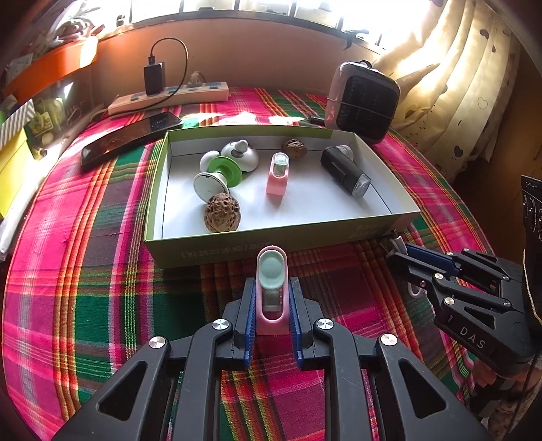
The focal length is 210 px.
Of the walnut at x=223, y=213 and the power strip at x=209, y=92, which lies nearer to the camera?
The walnut is nearer the lens.

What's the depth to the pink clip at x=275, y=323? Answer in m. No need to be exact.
Maybe 0.10 m.

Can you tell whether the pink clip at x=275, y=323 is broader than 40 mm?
No

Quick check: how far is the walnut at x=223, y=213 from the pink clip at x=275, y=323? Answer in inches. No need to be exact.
Approximately 3 in.

